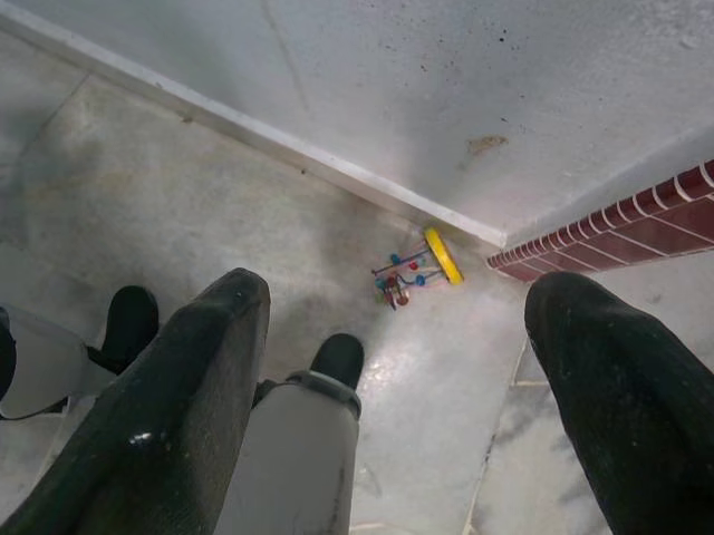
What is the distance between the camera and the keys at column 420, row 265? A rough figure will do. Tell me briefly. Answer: Somewhere near 26 inches.
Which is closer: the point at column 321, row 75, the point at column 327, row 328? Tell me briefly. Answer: I'd say the point at column 321, row 75.
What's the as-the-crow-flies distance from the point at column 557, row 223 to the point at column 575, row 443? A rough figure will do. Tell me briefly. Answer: It's about 14 inches.
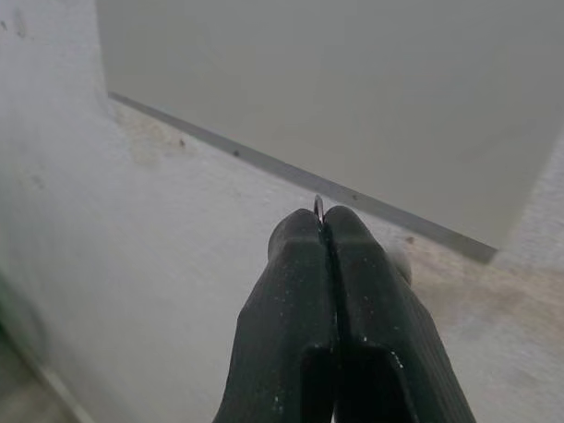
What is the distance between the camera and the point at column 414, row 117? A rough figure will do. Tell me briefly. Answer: Somewhere near 6 inches.
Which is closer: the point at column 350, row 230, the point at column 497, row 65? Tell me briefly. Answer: I'd say the point at column 350, row 230.
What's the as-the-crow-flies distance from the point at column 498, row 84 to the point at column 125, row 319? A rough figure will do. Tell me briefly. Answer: It's about 18 inches.
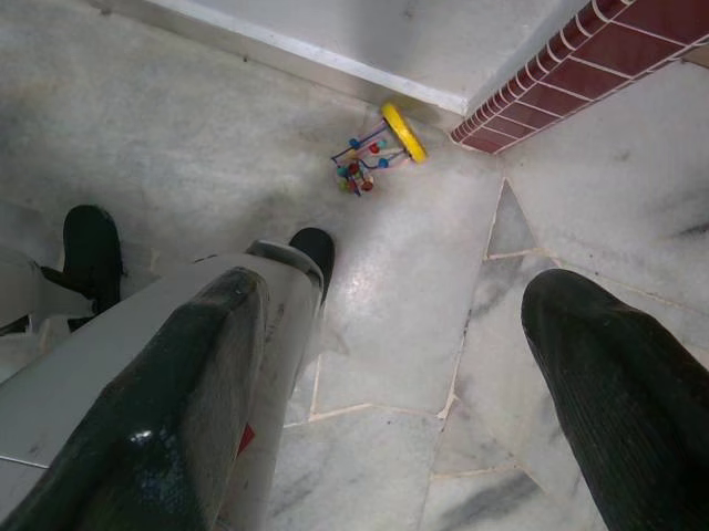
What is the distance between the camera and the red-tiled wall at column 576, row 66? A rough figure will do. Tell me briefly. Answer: Somewhere near 12 inches.
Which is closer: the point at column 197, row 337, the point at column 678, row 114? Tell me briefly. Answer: I'd say the point at column 197, row 337.
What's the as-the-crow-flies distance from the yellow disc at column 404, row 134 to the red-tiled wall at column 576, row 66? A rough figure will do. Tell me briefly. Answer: It's about 10 inches.
